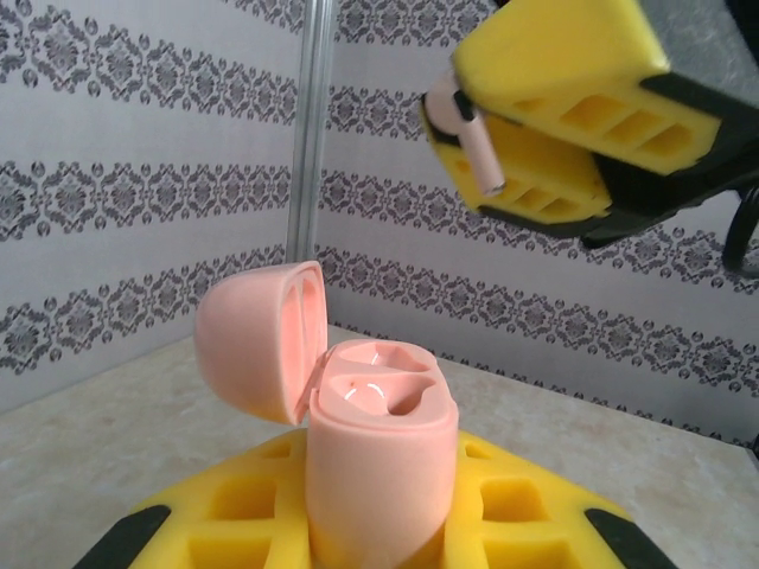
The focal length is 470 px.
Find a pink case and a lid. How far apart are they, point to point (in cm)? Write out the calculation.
Pink case: at (383, 423), depth ≈ 5.8 cm
Lid: at (262, 319), depth ≈ 6.8 cm
Offset across the image ≈ 2.1 cm
Depth offset = 6.8 − 5.8 = 1.0 cm
Straight-line distance = √(offset across the image² + depth offset²) = √(2.1² + 1.0²) = 2.3 cm
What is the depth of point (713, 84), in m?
0.094
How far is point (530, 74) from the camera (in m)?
0.098
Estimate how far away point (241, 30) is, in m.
0.614
